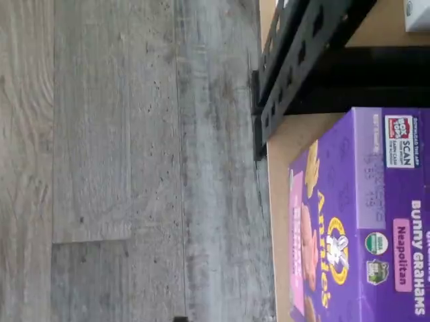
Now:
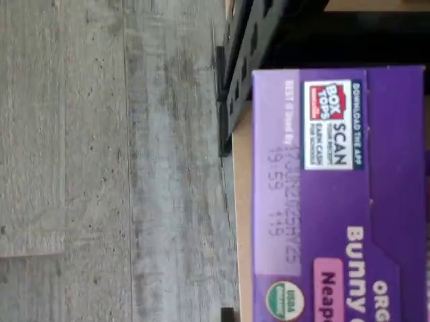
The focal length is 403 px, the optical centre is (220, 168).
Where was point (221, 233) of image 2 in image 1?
[256, 223]
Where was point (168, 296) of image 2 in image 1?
[213, 275]
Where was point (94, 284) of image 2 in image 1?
[154, 263]
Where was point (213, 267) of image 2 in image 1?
[250, 252]
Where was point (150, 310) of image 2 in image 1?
[199, 286]
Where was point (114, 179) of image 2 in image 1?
[169, 179]
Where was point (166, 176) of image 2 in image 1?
[211, 177]
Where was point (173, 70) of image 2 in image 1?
[216, 90]
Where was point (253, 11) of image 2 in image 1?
[289, 56]
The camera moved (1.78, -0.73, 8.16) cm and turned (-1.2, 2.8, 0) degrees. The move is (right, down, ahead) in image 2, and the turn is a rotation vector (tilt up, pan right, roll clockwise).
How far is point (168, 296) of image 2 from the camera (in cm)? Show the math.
In image 1: (213, 275)
Lens distortion: small
With the camera's turn undone = (213, 275) rotated by (1.2, -2.8, 0) degrees = (193, 266)
Disparity in y = 266 − 296 = -30 px
Pixels from centre = 266 − 168 = 98 px
Depth = (focal length × move down − pixels from centre × move ahead) ÷ disparity = (403 × (-0.73) − 98 × 8.16) ÷ (-30) = (-294.19 − 799.68) ÷ (-30) = -1093.87 ÷ (-30) = 36.5 cm
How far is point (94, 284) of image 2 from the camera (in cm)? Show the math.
In image 1: (154, 263)
Lens distortion: small
With the camera's turn undone = (154, 263) rotated by (1.2, -2.8, 0) degrees = (134, 255)
Disparity in x = 134 − 94 = 40 px
Pixels from centre = 134 − 220 = -86 px
Depth = (focal length × move right − pixels from centre × move ahead) ÷ disparity = (403 × 1.78 − (-86) × 8.16) ÷ 40 = (717.34 − (-701.76)) ÷ 40 = 1419.1 ÷ 40 = 35.5 cm
